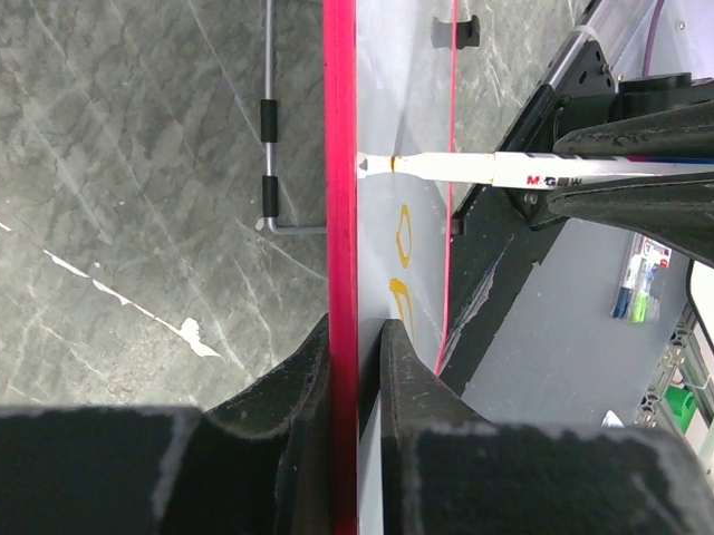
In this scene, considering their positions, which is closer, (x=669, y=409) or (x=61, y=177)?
(x=61, y=177)

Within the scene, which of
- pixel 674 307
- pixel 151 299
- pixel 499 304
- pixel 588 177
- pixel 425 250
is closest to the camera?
pixel 588 177

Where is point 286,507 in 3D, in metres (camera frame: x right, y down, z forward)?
(-0.009, 0.031, 0.062)

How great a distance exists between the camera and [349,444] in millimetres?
103

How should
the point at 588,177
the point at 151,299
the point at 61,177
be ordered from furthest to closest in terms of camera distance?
1. the point at 151,299
2. the point at 61,177
3. the point at 588,177

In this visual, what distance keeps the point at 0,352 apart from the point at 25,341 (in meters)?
0.011

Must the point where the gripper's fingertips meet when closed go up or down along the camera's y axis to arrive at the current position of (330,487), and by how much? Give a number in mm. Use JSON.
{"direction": "down", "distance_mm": 31}

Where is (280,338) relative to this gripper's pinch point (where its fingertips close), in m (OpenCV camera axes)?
(-0.056, 0.032, 0.194)

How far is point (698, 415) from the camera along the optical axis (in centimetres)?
83.5

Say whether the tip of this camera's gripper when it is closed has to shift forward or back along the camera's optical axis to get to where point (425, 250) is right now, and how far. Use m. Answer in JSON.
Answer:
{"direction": "forward", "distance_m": 0.057}

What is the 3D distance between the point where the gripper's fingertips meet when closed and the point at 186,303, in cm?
18.7

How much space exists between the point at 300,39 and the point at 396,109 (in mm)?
211

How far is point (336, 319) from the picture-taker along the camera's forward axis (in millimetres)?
104

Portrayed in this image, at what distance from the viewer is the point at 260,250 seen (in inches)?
12.74

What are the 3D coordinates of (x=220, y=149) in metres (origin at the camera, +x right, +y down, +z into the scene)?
(-0.083, -0.072, 0.298)

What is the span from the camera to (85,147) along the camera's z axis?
26.0cm

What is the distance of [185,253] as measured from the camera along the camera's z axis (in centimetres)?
29.7

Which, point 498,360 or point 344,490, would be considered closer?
point 344,490

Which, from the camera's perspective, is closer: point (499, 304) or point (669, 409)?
point (499, 304)

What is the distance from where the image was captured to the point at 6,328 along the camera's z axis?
253 mm

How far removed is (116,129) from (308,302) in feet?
0.530

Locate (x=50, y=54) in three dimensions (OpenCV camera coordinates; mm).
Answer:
(-151, -105, 245)

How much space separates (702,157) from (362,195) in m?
0.093

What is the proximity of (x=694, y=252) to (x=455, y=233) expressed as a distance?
0.280m

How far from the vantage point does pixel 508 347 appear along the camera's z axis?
0.488 metres

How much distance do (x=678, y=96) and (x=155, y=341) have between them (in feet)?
1.335

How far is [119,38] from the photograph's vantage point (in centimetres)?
26.0
